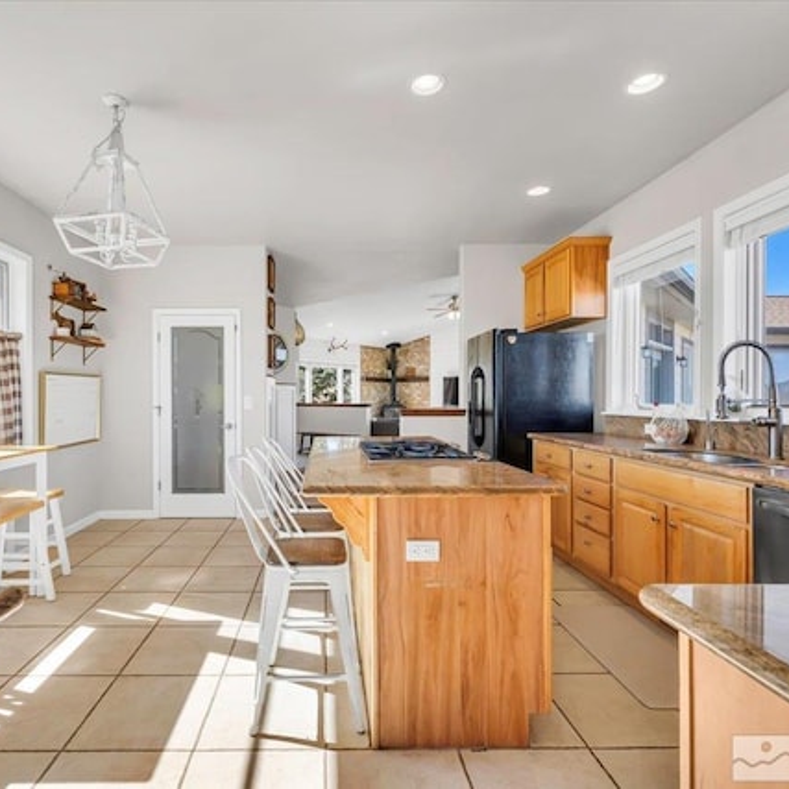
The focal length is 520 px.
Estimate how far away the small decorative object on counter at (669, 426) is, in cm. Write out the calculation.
Edges: (643, 427), (689, 427)
True span ~ 26.2 cm
Apparent span = 689 - 643 = 46 px
Depth = focal length * true span / apparent span = 520 * 26.2 / 46 = 296.2 cm
